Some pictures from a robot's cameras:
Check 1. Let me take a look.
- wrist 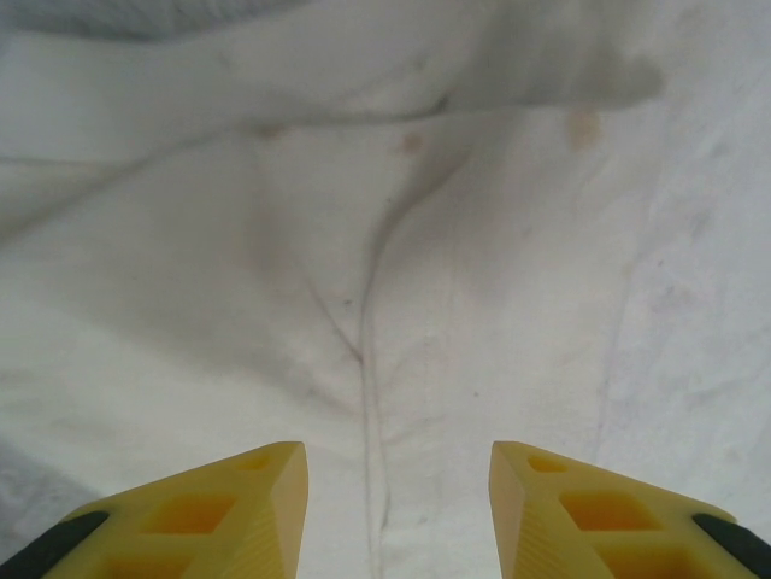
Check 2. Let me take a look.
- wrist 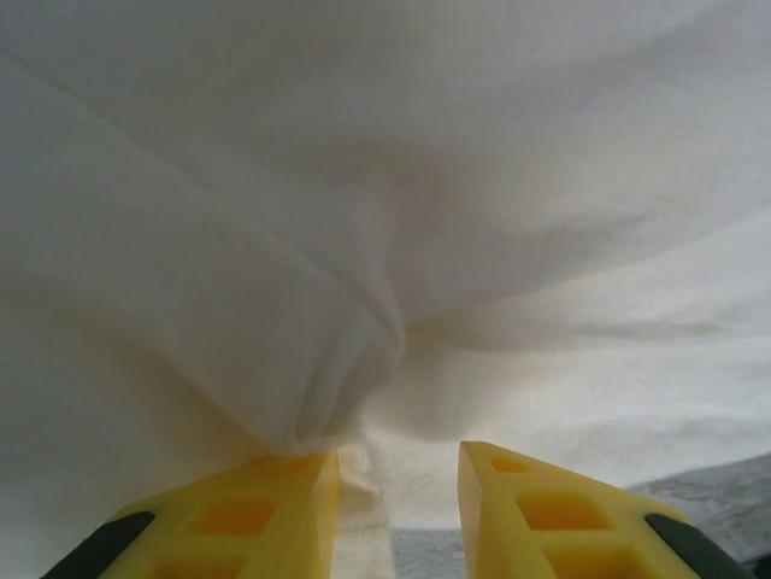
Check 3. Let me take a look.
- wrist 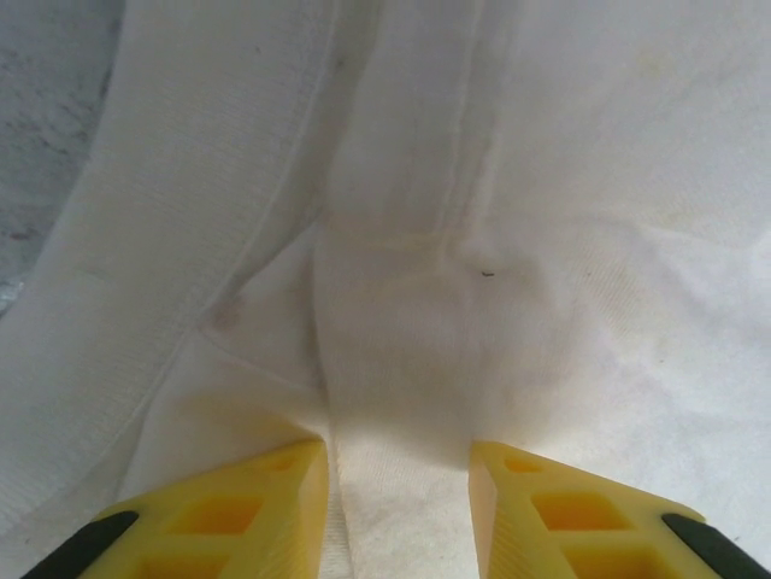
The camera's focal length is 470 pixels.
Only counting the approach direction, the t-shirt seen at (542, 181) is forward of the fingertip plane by 1.4 centimetres.
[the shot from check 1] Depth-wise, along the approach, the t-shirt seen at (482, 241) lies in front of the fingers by 6.3 centimetres.
